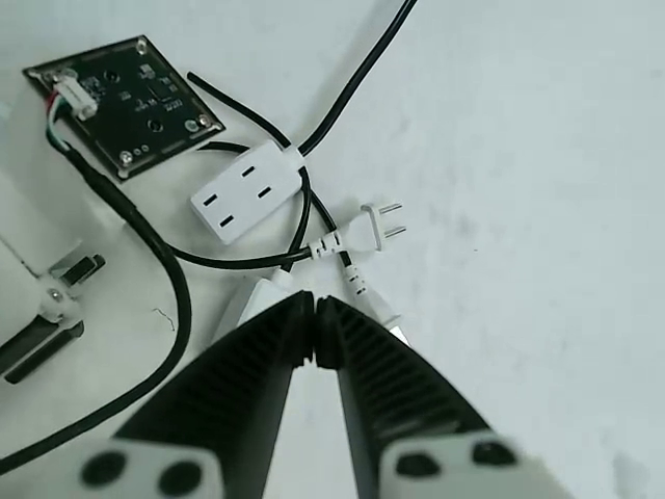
(1) From where this photo was taken, how far away is the outlet socket near (244, 191)? Roughly is fine. Write numbers in words.
Solution: Eight inches.
(2) Distance of the spot at (607, 287) from the lens? Roughly is fine. Write numbers in words.
Solution: Ten inches.
(3) From where this photo was taken, how far away is the spot at (399, 425)? Roughly is fine. Write numbers in words.
Solution: Three inches.
(4) distance from camera to the spot at (505, 18)? Roughly is fine. Write numbers in words.
Solution: Ten inches.
(5) between the spot at (635, 384) and the spot at (128, 448) which is further from camera
Solution: The spot at (635, 384).
(6) Along the viewing direction, how far away is the spot at (441, 332)? Roughly is fine. Write numbers in words.
Solution: Nine inches.
